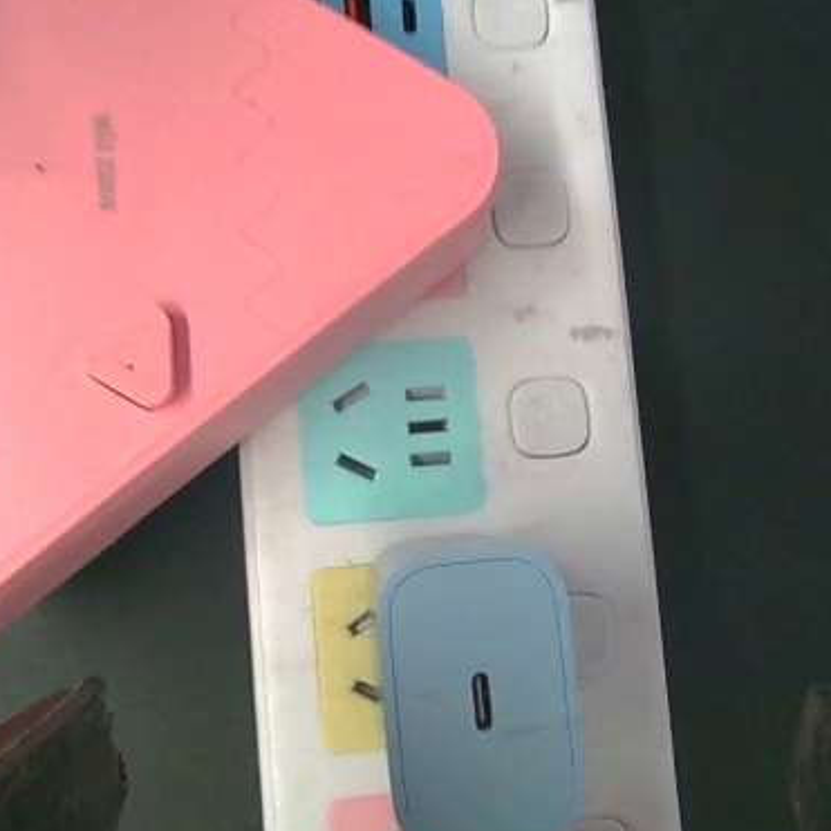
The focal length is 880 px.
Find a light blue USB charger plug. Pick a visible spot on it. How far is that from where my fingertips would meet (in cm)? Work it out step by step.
Where the fingertips would meet: at (457, 733), depth ≈ 9.6 cm
Light blue USB charger plug: at (473, 610), depth ≈ 12.3 cm
Forward = object depth - fingertip depth = 12.3 - 9.6 = 2.7 cm
Right of the fingertips ≈ 0.3 cm
Down from the fingertips ≈ -0.8 cm
Distance = √(forward² + right² + down²) = √(2.7² + 0.3² + (-0.8)²) = 2.8 cm
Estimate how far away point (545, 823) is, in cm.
12.1
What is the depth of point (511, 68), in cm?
17.6
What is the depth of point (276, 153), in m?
0.139
